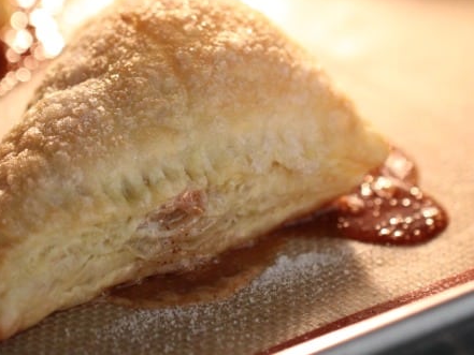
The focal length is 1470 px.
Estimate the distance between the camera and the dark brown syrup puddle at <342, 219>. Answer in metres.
0.393

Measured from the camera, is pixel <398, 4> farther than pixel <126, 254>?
Yes

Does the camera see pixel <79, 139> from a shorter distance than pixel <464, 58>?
Yes

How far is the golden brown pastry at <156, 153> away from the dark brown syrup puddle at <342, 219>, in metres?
0.062

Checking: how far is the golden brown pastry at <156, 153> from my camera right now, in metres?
0.360

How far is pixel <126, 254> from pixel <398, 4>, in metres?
0.186

